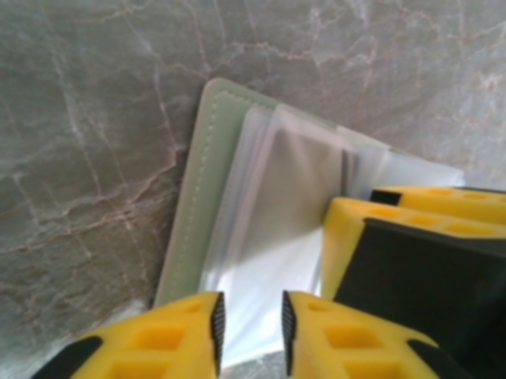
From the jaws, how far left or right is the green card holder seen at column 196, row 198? Close to 1.7 cm left.
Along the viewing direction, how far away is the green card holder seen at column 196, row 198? The green card holder seen at column 196, row 198 sits about 9.5 cm away.
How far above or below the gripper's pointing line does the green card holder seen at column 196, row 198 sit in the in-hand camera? 2.9 cm up relative to the gripper axis.
